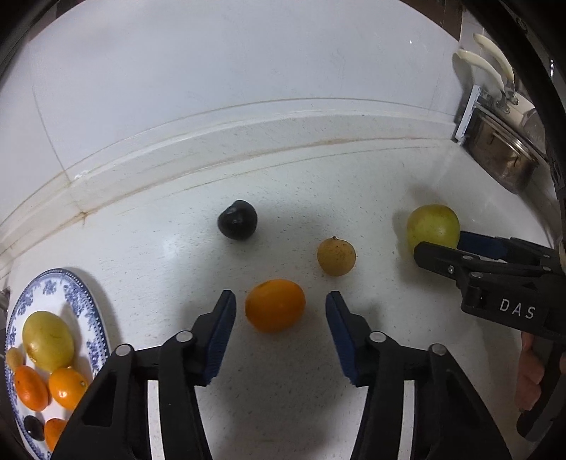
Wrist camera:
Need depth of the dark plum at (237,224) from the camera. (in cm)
15.2 centimeters
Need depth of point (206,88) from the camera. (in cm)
17.1 centimeters
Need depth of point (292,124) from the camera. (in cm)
22.7 centimeters
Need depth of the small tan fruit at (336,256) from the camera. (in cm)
13.5 centimeters
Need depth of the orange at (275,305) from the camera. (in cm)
11.0 centimeters
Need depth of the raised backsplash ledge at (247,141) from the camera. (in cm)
22.3 centimeters
